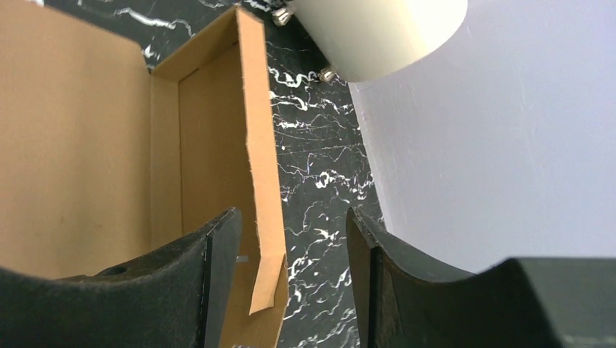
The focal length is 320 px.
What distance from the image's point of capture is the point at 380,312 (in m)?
0.083

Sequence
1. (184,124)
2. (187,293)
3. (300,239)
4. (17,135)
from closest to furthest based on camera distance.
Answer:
(187,293) → (17,135) → (184,124) → (300,239)

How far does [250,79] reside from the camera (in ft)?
0.796

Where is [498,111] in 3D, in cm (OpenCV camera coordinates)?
(33.0, -11.5, 54.3)

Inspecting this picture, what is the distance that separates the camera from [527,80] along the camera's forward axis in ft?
1.687

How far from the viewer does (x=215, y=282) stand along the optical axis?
104mm

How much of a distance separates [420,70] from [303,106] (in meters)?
0.258

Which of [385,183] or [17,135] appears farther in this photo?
[385,183]

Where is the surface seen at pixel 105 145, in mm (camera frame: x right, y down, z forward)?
(-178, -28, 273)

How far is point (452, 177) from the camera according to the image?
0.600m

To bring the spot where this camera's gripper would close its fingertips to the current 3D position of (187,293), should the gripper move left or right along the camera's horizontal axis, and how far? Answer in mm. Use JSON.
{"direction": "left", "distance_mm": 23}

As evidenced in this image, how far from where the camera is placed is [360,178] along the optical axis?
0.619m

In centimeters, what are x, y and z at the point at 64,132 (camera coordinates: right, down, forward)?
(-19.7, -3.6, 25.1)

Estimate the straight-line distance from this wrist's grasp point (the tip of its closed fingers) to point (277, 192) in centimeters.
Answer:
9.1

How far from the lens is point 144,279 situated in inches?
2.54

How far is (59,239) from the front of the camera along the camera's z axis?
23.6 centimetres

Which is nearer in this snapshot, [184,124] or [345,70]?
[184,124]

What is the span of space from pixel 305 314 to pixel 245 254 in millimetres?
245

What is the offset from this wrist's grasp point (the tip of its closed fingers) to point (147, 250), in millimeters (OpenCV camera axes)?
(-137, 49, 134)

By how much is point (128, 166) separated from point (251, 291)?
6.68 inches

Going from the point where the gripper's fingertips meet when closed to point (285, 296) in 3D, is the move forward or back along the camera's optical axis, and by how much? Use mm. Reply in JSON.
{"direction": "forward", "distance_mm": 75}

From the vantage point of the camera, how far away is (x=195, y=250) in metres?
0.090

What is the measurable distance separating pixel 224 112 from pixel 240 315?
0.173 metres

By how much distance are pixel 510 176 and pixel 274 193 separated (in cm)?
48.9

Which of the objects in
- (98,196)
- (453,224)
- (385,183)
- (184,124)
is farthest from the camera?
(385,183)

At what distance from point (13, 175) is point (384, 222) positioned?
586 millimetres
